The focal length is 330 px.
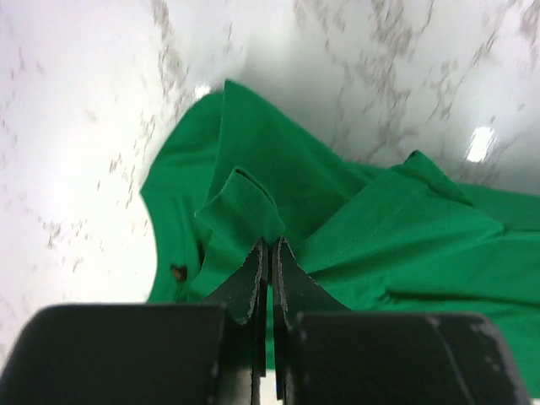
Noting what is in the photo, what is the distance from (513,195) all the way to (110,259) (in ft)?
1.159

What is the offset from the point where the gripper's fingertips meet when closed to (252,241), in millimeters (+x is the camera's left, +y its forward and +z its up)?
(9, 5, 1)

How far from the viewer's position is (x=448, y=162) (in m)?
0.272

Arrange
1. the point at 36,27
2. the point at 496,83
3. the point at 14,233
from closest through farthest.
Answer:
the point at 36,27 → the point at 496,83 → the point at 14,233

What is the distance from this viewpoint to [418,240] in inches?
9.65

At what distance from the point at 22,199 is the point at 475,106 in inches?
14.80

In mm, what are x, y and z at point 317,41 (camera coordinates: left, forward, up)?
(-31, 236, 116)

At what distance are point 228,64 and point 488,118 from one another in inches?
8.16

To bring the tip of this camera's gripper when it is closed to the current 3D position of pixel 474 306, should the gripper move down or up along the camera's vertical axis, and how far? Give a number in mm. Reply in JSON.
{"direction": "down", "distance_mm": 80}

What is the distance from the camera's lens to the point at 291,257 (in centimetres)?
11.6

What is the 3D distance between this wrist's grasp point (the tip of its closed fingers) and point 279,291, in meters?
0.062

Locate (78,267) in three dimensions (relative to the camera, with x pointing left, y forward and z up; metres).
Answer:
(0.180, 0.301, -0.059)

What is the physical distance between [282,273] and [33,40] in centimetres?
25.5

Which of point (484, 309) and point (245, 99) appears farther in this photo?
point (484, 309)

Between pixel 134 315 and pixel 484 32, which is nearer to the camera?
pixel 134 315

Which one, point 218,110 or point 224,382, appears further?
point 218,110

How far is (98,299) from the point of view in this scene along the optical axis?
31.4cm

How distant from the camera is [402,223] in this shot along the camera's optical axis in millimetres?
228

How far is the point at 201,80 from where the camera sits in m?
0.243

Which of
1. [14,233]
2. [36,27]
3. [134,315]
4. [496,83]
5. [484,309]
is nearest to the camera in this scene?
[134,315]

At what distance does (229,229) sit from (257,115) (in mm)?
112

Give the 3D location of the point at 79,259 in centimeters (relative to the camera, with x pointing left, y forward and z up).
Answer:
(17.7, 29.7, -5.0)

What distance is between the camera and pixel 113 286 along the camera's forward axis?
30.9cm

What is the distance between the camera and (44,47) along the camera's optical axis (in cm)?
23.2

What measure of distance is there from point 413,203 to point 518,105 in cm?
12.5

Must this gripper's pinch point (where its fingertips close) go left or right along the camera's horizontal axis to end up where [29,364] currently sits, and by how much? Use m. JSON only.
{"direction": "left", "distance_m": 0.021}

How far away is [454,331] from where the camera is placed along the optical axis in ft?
0.105
